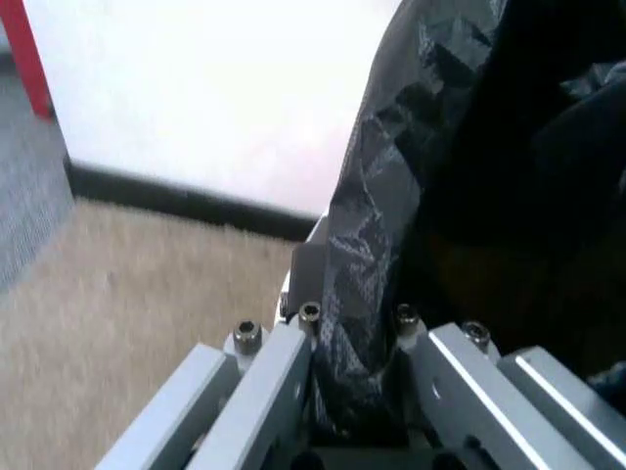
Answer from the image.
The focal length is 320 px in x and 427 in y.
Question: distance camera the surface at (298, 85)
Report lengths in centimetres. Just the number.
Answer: 43.6

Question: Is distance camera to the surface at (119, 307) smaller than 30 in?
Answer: Yes

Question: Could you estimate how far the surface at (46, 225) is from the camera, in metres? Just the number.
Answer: 0.506

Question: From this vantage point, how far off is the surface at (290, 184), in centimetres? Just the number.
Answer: 52.1

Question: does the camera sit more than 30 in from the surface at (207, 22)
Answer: No

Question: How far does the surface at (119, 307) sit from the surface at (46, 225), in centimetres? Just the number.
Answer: 18.8

